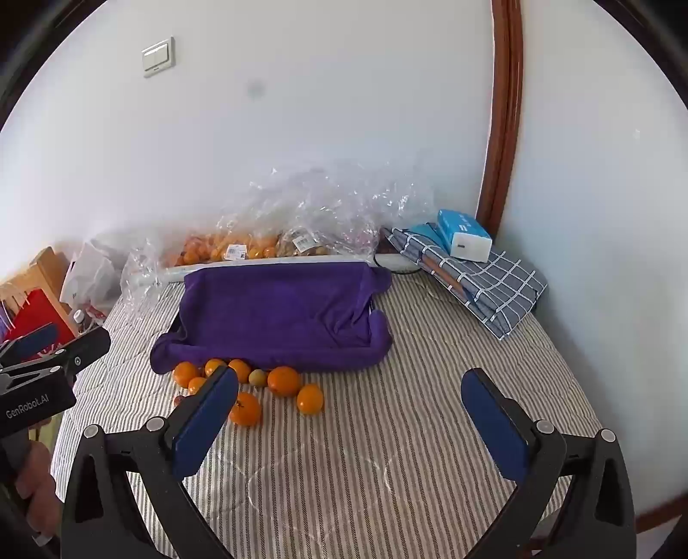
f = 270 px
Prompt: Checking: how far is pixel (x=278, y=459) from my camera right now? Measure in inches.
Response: 9.8 inches.

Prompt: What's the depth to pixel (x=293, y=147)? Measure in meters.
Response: 0.517 meters.

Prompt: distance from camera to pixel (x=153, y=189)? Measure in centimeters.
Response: 51.0 centimeters.

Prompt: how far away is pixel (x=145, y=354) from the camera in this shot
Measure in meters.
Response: 0.353 meters.

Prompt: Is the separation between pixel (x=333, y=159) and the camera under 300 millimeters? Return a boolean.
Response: False

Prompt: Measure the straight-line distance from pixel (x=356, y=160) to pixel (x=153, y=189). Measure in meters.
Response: 0.527 meters.

